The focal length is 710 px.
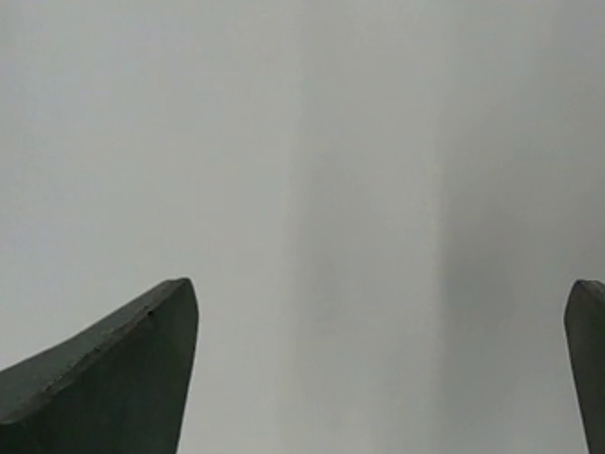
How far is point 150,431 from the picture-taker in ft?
0.402

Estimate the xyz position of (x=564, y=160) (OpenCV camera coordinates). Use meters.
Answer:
(0.092, -0.024, 0.241)

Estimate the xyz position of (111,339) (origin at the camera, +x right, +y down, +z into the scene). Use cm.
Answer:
(-2.9, 1.7, 10.8)

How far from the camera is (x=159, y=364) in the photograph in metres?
0.125

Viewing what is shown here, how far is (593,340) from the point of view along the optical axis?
0.403 ft

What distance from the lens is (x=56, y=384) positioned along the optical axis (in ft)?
0.308

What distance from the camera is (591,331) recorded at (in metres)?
0.124

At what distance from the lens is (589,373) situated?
12.5 centimetres

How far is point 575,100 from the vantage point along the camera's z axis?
244 millimetres

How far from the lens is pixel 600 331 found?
0.120 meters

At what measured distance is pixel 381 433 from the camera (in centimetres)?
25.8
